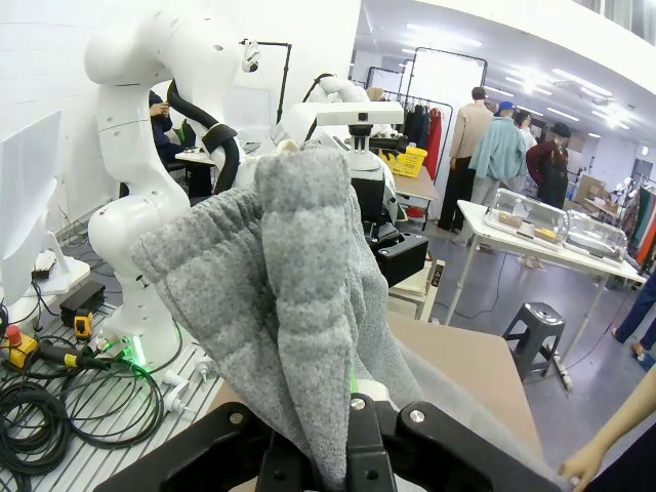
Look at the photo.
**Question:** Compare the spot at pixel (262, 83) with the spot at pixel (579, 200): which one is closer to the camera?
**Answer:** the spot at pixel (262, 83)

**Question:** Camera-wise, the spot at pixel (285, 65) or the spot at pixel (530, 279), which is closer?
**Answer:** the spot at pixel (285, 65)

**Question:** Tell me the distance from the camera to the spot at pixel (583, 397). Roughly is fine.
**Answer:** 1.9 meters

